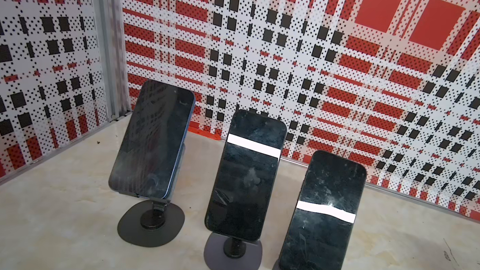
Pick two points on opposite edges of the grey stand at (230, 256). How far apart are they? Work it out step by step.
Real span ≈ 8.3 cm
Edges: (203, 251), (261, 262)
Span in the image = sqrt((261 - 203)^2 + (262 - 251)^2) = 59 px
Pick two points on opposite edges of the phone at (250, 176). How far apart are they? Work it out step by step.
Real span ≈ 7.1 cm
Edges: (218, 168), (273, 183)
Span in the image = sqrt((273 - 218)^2 + (183 - 168)^2) = 57 px
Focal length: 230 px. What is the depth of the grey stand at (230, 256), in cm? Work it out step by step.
Distance = focal length * real span / span in the image = 230 * 8.3 / 59 = 32.4 cm
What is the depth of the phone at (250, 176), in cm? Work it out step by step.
Distance = focal length * real span / span in the image = 230 * 7.1 / 57 = 28.6 cm
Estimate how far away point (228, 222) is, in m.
0.281
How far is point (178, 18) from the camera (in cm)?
49.1
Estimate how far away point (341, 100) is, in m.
0.543
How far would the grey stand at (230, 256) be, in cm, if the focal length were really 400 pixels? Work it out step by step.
Distance = focal length * real span / span in the image = 400 * 8.3 / 59 = 56.3 cm
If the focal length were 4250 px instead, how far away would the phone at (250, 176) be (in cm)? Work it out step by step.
Distance = focal length * real span / span in the image = 4250 * 7.1 / 57 = 529.4 cm
